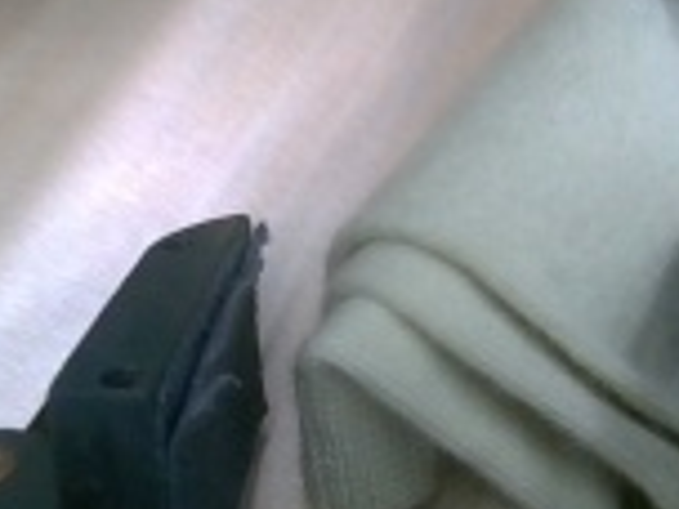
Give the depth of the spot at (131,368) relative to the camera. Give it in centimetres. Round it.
7 centimetres
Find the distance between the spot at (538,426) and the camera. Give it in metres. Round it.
0.08 metres
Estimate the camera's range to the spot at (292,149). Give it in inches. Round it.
5 inches
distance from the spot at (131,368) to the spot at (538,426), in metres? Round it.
0.03 metres
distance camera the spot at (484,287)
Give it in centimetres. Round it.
8 centimetres
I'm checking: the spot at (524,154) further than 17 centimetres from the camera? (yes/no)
no
